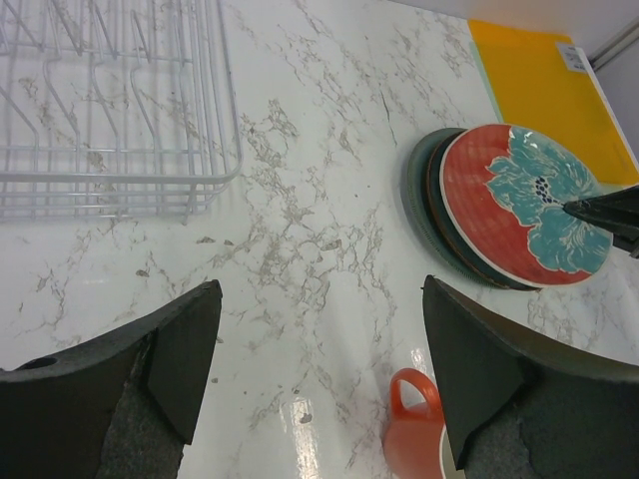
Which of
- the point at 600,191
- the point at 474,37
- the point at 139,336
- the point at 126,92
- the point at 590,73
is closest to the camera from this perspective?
the point at 139,336

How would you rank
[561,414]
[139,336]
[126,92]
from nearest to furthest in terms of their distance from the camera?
1. [561,414]
2. [139,336]
3. [126,92]

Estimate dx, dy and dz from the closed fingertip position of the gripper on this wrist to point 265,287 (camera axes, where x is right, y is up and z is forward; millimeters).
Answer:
(-55, -26, 219)

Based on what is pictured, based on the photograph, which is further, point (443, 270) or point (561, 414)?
point (443, 270)

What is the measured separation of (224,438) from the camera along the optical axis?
311 millimetres

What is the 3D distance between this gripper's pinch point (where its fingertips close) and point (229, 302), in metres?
0.223

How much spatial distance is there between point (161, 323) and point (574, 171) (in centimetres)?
55.3

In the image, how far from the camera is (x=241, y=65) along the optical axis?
0.456 meters

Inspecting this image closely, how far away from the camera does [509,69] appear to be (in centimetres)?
64.7

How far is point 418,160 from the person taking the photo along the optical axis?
0.469 meters

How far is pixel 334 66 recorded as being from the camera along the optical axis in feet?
1.674

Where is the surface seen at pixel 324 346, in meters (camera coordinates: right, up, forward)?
(0.000, -0.100, 0.369)

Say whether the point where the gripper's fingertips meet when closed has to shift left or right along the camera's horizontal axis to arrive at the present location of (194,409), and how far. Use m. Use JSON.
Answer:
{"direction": "left", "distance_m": 0.038}

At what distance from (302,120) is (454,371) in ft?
1.294

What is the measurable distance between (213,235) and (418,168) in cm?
24.9

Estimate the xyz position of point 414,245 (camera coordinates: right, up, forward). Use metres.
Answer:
(0.102, -0.006, 0.449)

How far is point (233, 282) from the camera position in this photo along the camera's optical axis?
1.180 feet

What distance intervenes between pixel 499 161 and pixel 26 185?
497 millimetres

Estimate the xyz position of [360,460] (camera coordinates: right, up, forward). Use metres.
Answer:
(0.031, -0.194, 0.342)

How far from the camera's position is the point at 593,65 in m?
0.814

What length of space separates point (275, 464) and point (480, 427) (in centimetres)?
27.5

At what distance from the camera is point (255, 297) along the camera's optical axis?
0.362 meters

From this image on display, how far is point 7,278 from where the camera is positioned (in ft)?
0.979

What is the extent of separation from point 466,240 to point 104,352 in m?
0.390

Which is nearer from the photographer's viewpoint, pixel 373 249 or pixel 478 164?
pixel 373 249

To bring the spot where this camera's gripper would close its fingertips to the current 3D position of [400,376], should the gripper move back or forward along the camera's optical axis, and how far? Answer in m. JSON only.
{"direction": "forward", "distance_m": 0.157}

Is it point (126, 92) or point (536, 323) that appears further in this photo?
point (536, 323)
